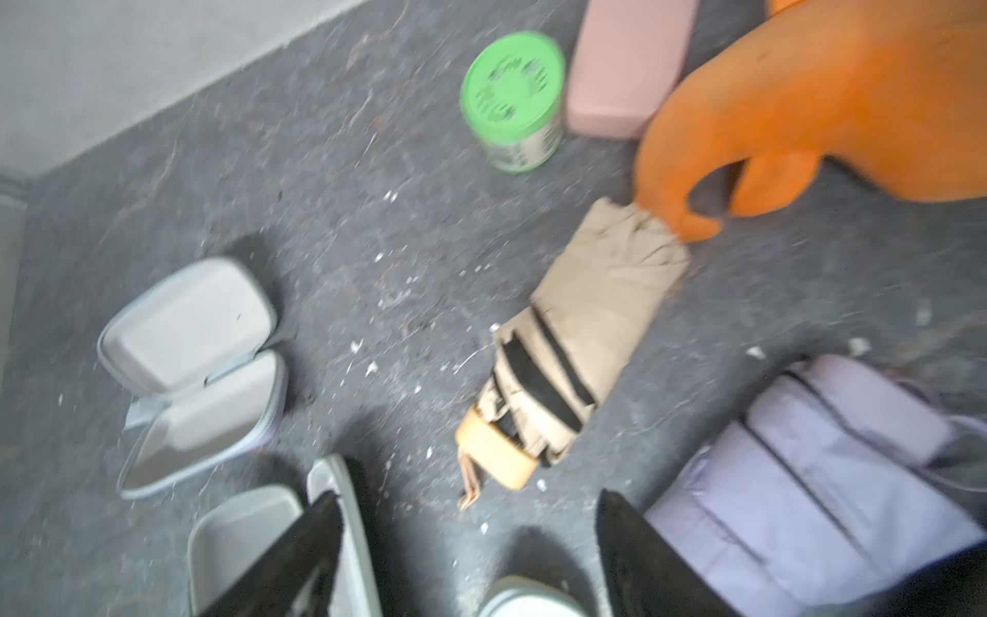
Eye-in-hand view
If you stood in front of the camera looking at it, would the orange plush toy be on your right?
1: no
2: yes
1

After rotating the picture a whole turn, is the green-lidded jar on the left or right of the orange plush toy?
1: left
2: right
1

